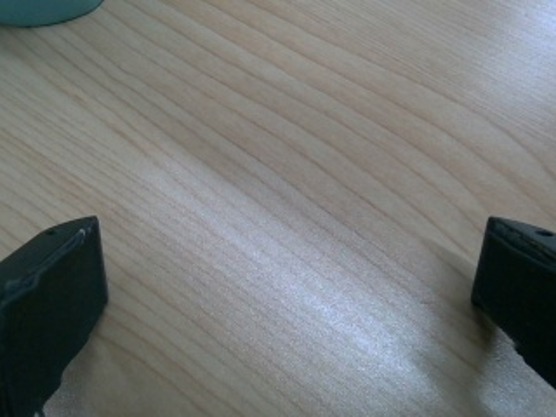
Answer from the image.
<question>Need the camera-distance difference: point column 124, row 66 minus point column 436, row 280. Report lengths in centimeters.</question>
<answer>2.9</answer>
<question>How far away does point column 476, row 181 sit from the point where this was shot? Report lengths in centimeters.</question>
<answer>11.6</answer>
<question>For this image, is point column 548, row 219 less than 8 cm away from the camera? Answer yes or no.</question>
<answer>no</answer>
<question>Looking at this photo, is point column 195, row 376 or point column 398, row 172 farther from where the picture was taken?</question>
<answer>point column 398, row 172</answer>
